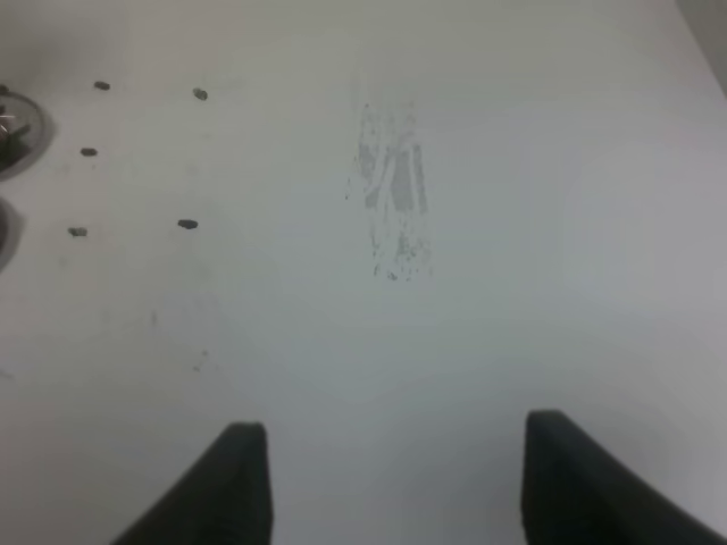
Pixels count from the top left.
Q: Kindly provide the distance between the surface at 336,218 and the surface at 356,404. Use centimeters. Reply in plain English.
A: My estimate is 13.8cm.
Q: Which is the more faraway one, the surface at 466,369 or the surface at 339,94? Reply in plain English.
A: The surface at 339,94 is more distant.
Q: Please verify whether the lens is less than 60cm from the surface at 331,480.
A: yes
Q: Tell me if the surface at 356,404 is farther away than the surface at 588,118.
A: no
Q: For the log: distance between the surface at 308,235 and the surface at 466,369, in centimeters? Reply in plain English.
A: Straight line: 13.9cm.
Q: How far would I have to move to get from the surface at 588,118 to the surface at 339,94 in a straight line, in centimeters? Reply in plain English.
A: approx 19.3cm
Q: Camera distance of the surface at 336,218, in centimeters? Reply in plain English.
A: I'd say 46.5cm.
